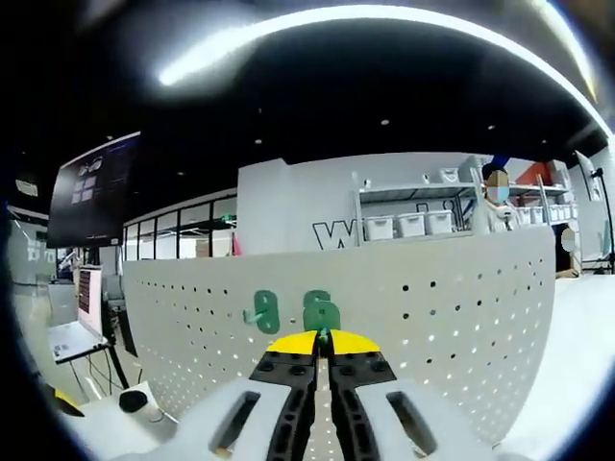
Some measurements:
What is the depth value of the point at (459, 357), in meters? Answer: 0.14
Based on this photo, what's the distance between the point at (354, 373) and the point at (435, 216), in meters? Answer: 2.29
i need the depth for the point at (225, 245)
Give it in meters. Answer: 3.59
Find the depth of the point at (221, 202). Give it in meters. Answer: 3.73
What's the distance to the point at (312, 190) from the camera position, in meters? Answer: 2.80
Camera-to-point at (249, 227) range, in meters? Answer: 2.76
